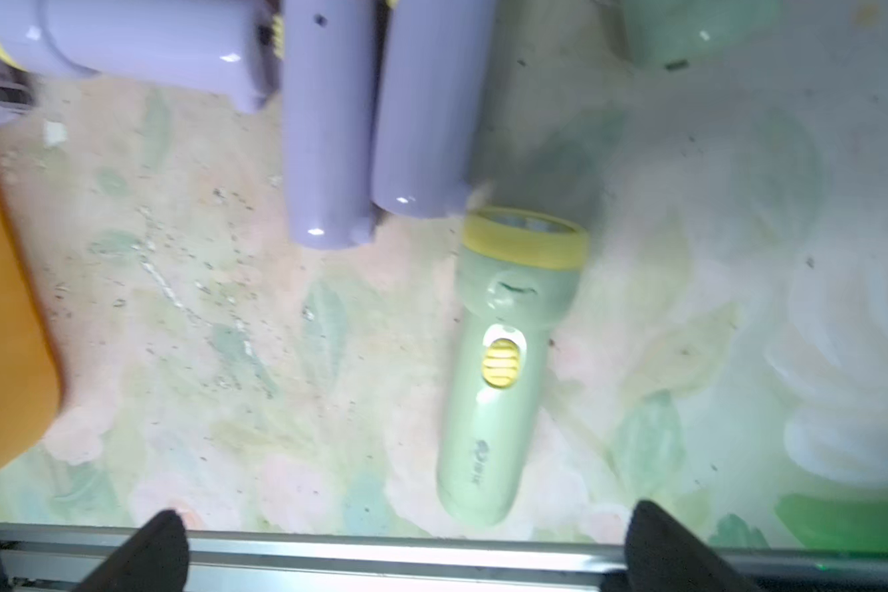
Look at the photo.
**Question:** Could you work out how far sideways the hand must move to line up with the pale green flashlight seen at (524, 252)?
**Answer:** 42 millimetres right

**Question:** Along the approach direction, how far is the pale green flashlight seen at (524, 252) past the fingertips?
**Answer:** Approximately 75 millimetres

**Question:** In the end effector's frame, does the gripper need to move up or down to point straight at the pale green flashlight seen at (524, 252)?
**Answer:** Up

